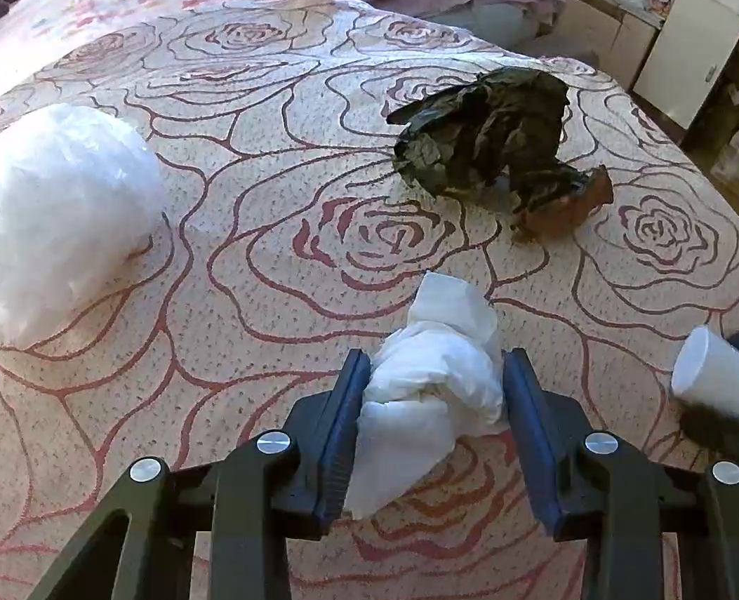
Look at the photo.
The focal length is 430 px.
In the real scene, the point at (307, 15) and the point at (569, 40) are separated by 108.3 cm, point to point.
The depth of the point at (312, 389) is 13.6 cm.
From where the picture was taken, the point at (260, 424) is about 12.8 cm away.
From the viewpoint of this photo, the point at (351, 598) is 10.2 cm away.
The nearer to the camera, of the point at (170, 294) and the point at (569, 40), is the point at (170, 294).
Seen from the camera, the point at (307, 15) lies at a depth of 32.9 cm.
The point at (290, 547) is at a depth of 10.9 cm.
